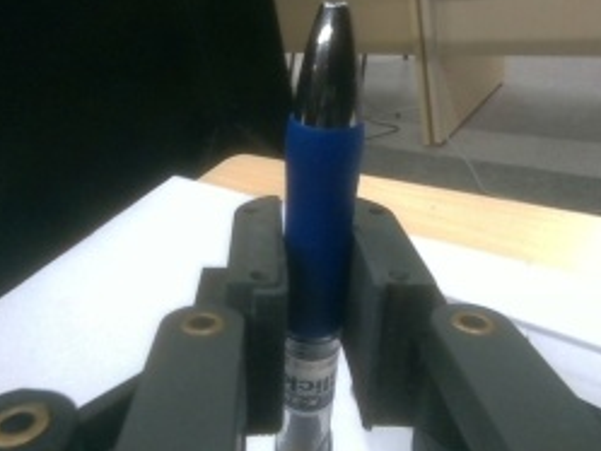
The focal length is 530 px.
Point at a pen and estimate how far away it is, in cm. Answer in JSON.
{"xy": [324, 124], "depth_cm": 7.9}
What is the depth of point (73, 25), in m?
1.102
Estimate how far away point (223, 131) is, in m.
1.505
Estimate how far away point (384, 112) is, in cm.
219.3
